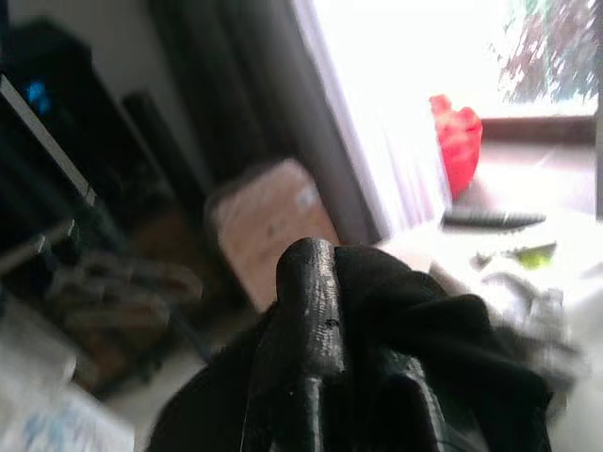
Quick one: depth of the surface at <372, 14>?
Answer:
92.1cm.
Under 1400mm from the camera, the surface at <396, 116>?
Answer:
Yes.
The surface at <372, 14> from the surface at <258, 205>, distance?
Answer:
59.4cm.
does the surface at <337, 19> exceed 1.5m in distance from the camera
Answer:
No.
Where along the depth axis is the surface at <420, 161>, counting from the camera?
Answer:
105.8cm.
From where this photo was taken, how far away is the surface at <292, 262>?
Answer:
8.9cm.
